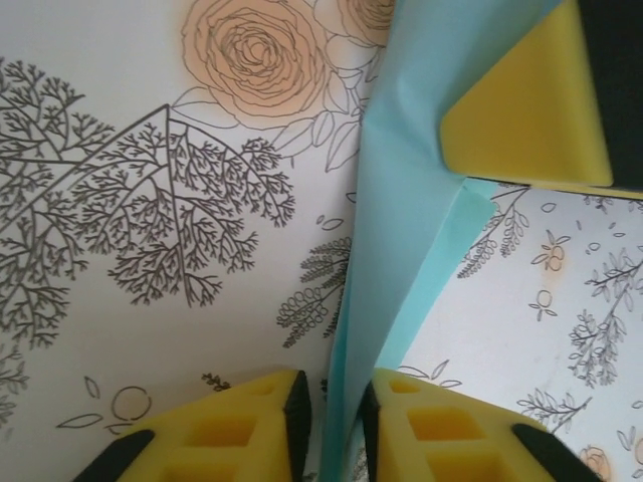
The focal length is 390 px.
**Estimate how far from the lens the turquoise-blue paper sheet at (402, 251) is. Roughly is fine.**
Looking through the camera, the turquoise-blue paper sheet at (402, 251) is about 103 mm away.

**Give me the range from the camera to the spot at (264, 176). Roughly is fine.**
From the viewpoint of this photo, the spot at (264, 176) is 99 mm away.

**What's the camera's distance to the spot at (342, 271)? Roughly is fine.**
By my estimate, the spot at (342, 271) is 103 mm from the camera.

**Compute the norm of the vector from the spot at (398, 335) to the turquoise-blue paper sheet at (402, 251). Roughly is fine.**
The 3D distance between the spot at (398, 335) and the turquoise-blue paper sheet at (402, 251) comes to 23 mm.

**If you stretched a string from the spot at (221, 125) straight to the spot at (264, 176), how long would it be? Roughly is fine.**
As the crow flies, the spot at (221, 125) to the spot at (264, 176) is 16 mm.

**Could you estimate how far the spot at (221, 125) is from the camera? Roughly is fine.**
Relative to the camera, the spot at (221, 125) sits at a depth of 97 mm.

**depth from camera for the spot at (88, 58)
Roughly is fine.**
The distance from the camera to the spot at (88, 58) is 89 mm.

